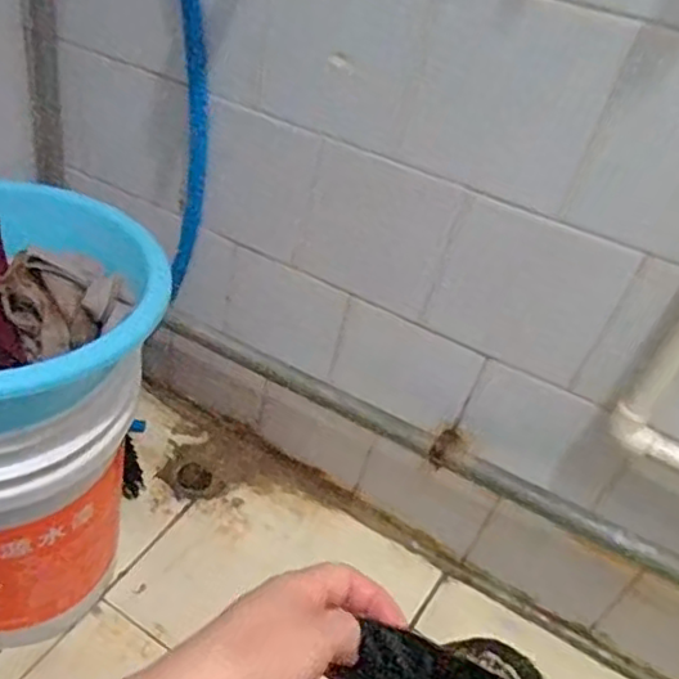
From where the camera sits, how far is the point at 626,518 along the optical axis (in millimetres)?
824

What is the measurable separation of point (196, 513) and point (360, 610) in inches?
23.79

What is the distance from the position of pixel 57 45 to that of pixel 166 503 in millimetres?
544

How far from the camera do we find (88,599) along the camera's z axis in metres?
0.82

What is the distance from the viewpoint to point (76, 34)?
2.673 feet

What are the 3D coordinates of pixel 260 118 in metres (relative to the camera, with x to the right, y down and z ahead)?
(-0.085, -0.209, 0.791)

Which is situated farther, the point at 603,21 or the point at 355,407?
the point at 355,407

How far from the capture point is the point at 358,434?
1001 millimetres

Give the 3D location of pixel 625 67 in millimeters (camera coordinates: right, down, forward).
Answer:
(189, -184, 646)

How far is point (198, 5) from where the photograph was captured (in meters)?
0.76

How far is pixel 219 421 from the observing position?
106.2cm

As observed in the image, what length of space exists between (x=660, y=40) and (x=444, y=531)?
55.8cm

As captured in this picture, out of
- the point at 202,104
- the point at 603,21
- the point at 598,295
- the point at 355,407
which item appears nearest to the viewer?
the point at 603,21

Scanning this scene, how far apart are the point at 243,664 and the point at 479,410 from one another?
55.8cm

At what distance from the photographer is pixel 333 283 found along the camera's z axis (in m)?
0.88

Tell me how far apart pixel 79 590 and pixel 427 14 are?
62.6 cm

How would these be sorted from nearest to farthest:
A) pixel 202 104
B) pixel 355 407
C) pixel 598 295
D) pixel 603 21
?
pixel 603 21 < pixel 598 295 < pixel 202 104 < pixel 355 407

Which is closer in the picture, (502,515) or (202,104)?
(202,104)

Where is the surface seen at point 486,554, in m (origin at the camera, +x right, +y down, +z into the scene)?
(0.166, 0.263, 0.956)

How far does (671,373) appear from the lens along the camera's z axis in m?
0.71

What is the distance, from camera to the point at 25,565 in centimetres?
66.2

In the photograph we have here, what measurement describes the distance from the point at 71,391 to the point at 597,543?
581 millimetres

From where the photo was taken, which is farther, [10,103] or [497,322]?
[10,103]
